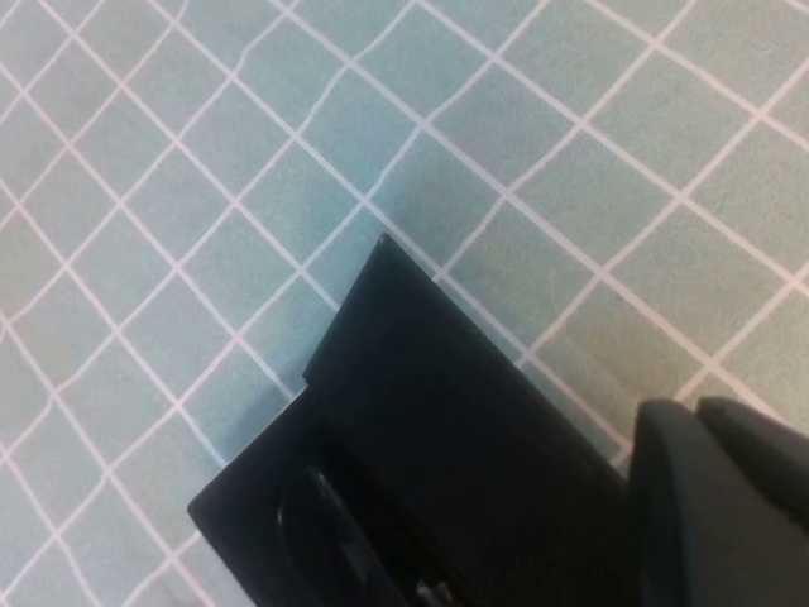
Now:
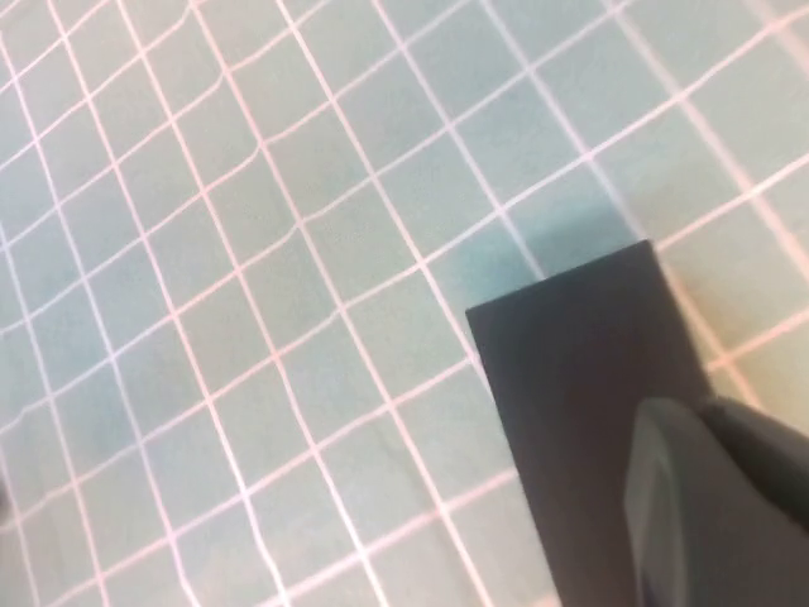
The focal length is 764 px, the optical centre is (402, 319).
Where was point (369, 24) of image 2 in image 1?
[83, 187]
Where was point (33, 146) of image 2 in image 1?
out of view
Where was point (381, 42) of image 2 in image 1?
[97, 201]
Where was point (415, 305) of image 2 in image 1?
[177, 448]
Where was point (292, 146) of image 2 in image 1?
[33, 318]
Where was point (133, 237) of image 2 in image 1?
out of view
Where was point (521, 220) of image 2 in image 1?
[255, 342]
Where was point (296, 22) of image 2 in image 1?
[16, 199]
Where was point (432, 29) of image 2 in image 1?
[141, 180]
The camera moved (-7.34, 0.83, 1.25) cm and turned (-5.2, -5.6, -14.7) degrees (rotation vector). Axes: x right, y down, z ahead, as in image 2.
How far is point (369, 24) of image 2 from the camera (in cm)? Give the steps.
Match in image 1: (83, 187)
Lens distortion: small
Corrected for the turn = (83, 187) rotated by (5.2, 5.6, 14.7) degrees = (212, 53)
Shift in x = 212 - 369 = -157 px
Pixels from centre = 212 - 402 = -190 px
Depth = (focal length · move right - pixels from centre · move ahead) / shift = (764 · (-7.34) - (-190) · 1.25) / (-157) = (-5607.76 - (-237.5)) / (-157) = -5370.26 / (-157) = 34.2 cm
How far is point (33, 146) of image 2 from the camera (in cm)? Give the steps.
Match in image 1: out of view, so can't triangulate
Depth by eye ≈ 40.7 cm
